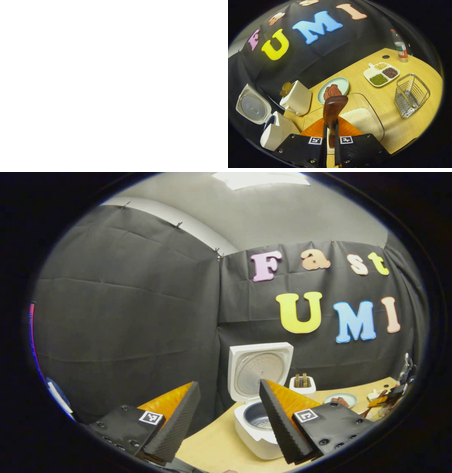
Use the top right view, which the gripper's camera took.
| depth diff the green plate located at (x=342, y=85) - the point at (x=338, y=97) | 13in |
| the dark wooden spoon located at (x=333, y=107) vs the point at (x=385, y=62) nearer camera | the dark wooden spoon located at (x=333, y=107) |
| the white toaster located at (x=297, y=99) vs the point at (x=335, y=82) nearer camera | the white toaster located at (x=297, y=99) |
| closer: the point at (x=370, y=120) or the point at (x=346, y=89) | the point at (x=370, y=120) |
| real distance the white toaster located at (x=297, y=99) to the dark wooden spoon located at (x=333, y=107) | 13in |
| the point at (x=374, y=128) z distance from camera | 7in |
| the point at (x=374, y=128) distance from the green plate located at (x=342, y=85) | 12in |
